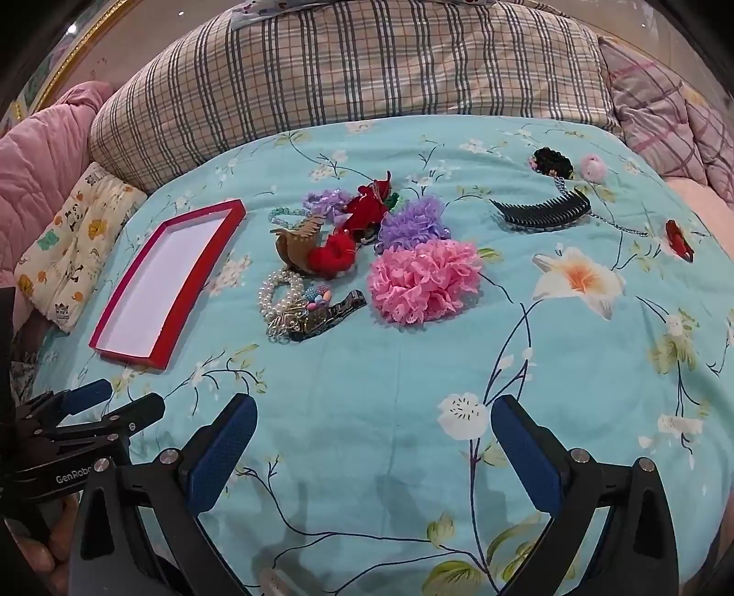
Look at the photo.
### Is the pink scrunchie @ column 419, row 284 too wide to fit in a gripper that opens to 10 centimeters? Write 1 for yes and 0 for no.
0

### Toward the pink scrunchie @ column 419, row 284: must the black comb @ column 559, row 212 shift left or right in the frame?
left

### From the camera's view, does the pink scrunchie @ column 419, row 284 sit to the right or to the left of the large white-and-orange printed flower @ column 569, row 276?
left

